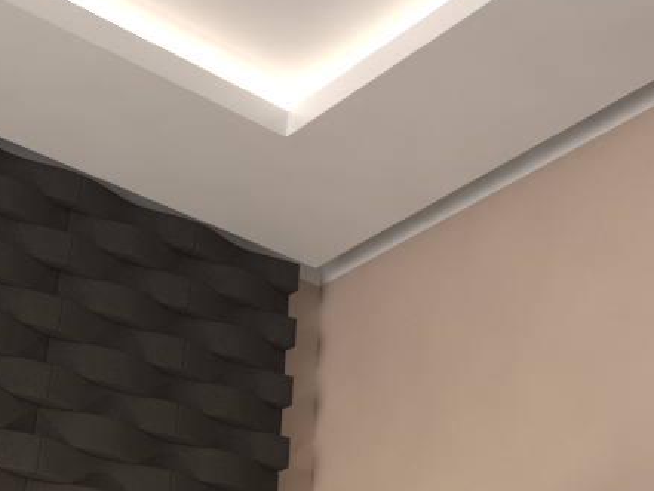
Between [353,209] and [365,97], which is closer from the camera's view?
[365,97]

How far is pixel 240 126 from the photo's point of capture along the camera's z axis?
3.66 metres

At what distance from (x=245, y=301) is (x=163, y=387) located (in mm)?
424

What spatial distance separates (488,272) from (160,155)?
100 centimetres

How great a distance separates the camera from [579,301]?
3458mm

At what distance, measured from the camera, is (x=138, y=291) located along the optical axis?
387 centimetres

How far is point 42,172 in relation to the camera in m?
3.83

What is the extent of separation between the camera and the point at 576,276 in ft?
11.5

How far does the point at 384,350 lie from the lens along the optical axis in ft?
13.4

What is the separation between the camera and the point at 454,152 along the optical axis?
372 centimetres

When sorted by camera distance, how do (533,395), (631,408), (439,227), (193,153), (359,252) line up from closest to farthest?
(631,408) → (533,395) → (193,153) → (439,227) → (359,252)

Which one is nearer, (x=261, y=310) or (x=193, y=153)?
(x=193, y=153)

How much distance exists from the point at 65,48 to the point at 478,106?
1076mm

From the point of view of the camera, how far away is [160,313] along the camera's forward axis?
3.93m

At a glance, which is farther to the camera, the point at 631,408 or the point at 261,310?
the point at 261,310

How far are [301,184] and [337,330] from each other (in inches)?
24.5

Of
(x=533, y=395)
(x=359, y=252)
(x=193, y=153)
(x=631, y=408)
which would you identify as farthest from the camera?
(x=359, y=252)

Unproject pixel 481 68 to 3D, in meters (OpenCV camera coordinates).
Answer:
(0.40, -0.46, 3.37)

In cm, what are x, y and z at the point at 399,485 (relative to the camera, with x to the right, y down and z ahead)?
(21, 69, 380)

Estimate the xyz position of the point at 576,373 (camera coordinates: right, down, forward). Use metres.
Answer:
(0.65, 0.34, 3.38)

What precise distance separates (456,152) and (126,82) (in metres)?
0.93

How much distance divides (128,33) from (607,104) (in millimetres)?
1280

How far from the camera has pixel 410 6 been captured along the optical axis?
344cm
